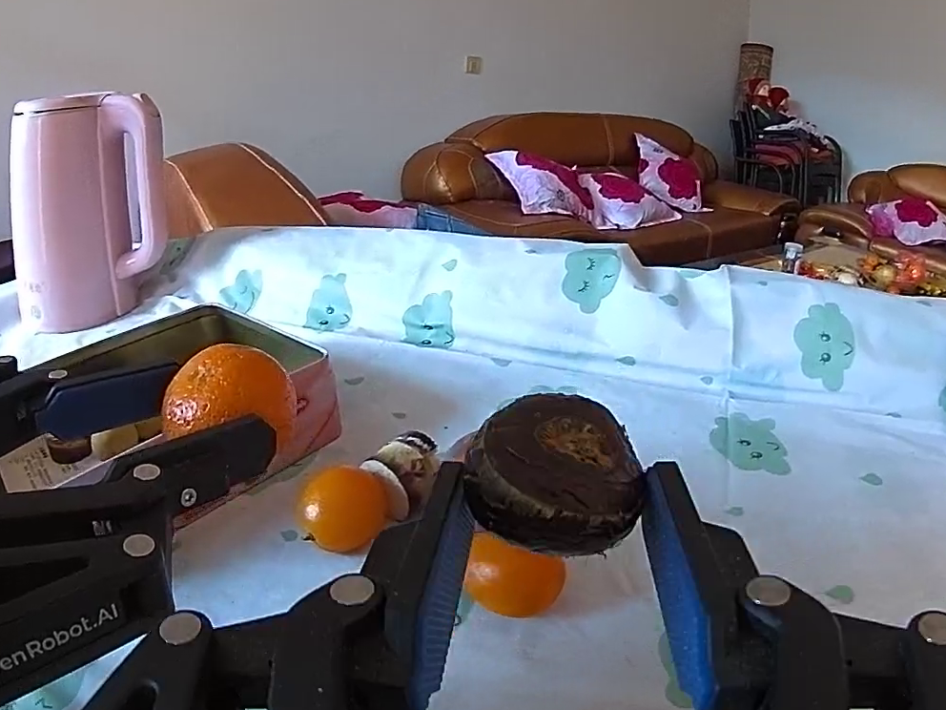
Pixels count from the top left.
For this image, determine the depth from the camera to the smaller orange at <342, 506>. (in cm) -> It's roughly 21.4 centimetres from the lens.
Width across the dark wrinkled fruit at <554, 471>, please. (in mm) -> Best guess: 34 millimetres.
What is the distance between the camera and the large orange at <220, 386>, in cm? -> Close to 15.3 centimetres.
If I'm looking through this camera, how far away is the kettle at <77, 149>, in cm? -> About 37.0 centimetres.
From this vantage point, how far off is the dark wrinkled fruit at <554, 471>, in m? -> 0.105 metres from the camera.
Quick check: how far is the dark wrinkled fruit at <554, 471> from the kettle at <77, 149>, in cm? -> Around 52.6 centimetres, point to point.
